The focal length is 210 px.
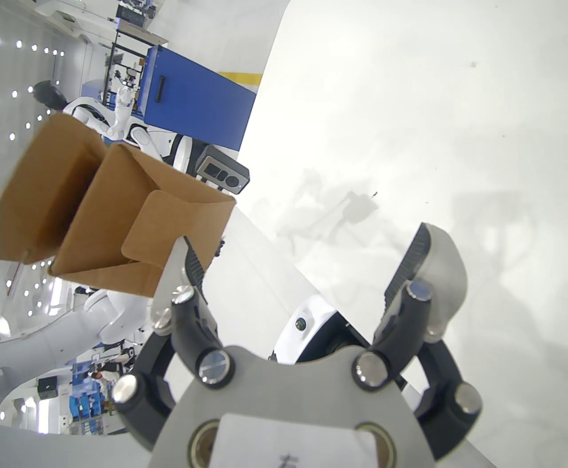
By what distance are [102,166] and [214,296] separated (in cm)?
236.4

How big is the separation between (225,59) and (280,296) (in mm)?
2621

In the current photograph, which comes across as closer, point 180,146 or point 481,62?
point 481,62

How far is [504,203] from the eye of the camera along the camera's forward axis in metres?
0.233

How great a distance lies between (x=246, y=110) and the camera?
1.506 m

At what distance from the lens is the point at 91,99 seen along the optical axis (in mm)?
1865

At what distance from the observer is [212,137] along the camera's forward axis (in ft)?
4.729

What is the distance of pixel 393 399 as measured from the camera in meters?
0.052

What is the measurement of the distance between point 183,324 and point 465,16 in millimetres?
460

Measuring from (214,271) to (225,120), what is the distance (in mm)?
1523

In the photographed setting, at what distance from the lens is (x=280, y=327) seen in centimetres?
146.1

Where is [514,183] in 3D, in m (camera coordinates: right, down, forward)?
(0.249, -0.047, 0.228)

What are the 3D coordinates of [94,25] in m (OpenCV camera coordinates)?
(-4.306, -4.347, 4.017)

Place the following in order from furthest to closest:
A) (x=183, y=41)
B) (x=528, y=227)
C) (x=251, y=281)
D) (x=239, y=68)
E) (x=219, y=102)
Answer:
1. (x=183, y=41)
2. (x=239, y=68)
3. (x=251, y=281)
4. (x=219, y=102)
5. (x=528, y=227)

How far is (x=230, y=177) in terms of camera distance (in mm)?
282

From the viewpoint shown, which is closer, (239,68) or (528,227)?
(528,227)

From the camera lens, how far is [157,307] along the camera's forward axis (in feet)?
0.258

